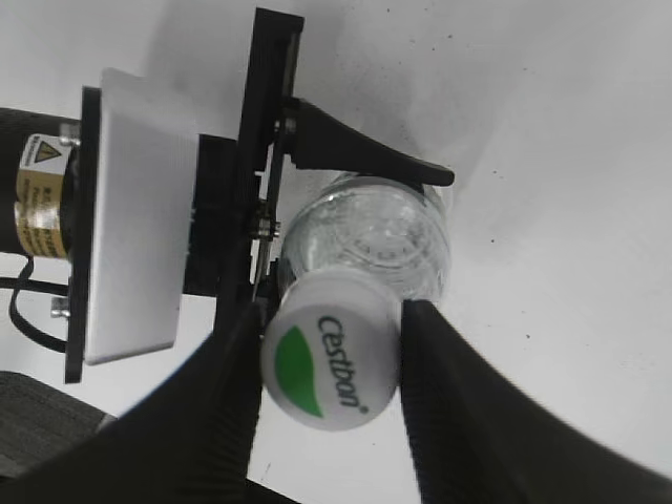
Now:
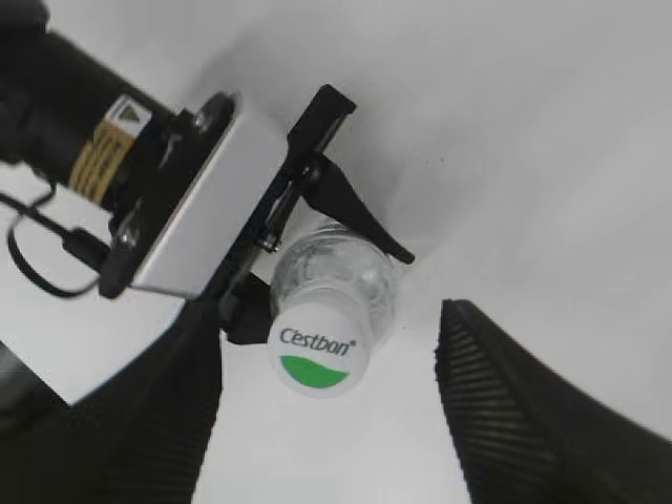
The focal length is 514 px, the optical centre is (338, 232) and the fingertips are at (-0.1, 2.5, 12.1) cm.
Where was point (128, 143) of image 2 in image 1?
[57, 183]
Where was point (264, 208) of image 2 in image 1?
[239, 192]
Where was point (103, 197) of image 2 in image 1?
[65, 251]
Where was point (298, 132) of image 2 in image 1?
[251, 81]
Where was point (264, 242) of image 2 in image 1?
[257, 231]
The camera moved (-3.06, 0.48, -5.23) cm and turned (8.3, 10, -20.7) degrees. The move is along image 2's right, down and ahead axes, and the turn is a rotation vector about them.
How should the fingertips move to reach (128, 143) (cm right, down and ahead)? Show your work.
In image 1: (57, 183)
Lens distortion: small
With the camera's turn undone = (57, 183) rotated by (-8.3, -10, 20.7) degrees = (-37, 132)
Disparity in x = -37 - 128 = -165 px
Pixels from centre = -37 - 338 = -375 px
Depth = (focal length * move right - pixels from centre * move ahead) / disparity = (514 * (-3.06) - (-375) * (-5.23)) / (-165) = (-1572.84 - 1961.25) / (-165) = -3534.09 / (-165) = 21.4 cm
Right of the camera = (x - centre x) * depth / focal length = (128 - 338) * 21.4 / 514 = -8.7 cm
Down from the camera = (y - centre y) * depth / focal length = (143 - 232) * 21.4 / 514 = -3.7 cm
Offset = (right, down, depth) - fingertips = (-8.7, -3.7, 21.4) - (-0.1, 2.5, 12.1) = (-8.6, -6.2, 9.3) cm
Between the fingers? no
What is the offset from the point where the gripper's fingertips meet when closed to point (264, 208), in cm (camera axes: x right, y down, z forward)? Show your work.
In image 1: (239, 192)
Lens distortion: small
With the camera's turn undone = (239, 192) rotated by (-8.3, -10, 20.7) degrees = (153, 215)
Disparity in x = 153 - 264 = -111 px
Pixels from centre = 153 - 338 = -185 px
Depth = (focal length * move right - pixels from centre * move ahead) / disparity = (514 * (-3.06) - (-185) * (-5.23)) / (-111) = (-1572.84 - 967.55) / (-111) = -2540.39 / (-111) = 22.9 cm
Right of the camera = (x - centre x) * depth / focal length = (264 - 338) * 22.9 / 514 = -3.3 cm
Down from the camera = (y - centre y) * depth / focal length = (208 - 232) * 22.9 / 514 = -1.1 cm
Offset = (right, down, depth) - fingertips = (-3.3, -1.1, 22.9) - (-0.1, 2.5, 12.1) = (-3.2, -3.6, 10.8) cm
Between the fingers? no
